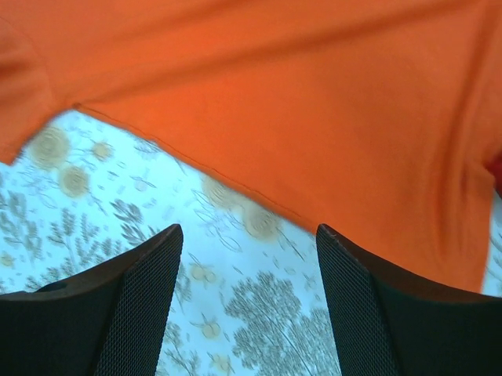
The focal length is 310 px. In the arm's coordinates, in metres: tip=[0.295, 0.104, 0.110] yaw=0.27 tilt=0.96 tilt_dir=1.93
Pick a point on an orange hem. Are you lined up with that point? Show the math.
Orange hem: pixel (234, 184)
Going straight down, the gripper lands at: (266, 225)
Error right in the picture ≈ -0.025 m
Error up in the picture ≈ 0.033 m
Picture right, in the arm's axes = (cos(yaw), sin(yaw)) = (cos(0.27), sin(0.27)) = (0.964, 0.267)
Picture up, in the arm's axes = (-sin(yaw), cos(yaw)) = (-0.267, 0.964)
Move = error right × picture right + error up × picture up = -0.025 × (0.964, 0.267) + 0.033 × (-0.267, 0.964) = (-0.033, 0.025) m
New position = tip + move = (0.295, 0.104) + (-0.033, 0.025) = (0.262, 0.129) m
Length of the move = √((-0.033)² + 0.025²) = 0.041 m
Lined up (within 0.02 m)? 0.041 ≥ 0.02, so no
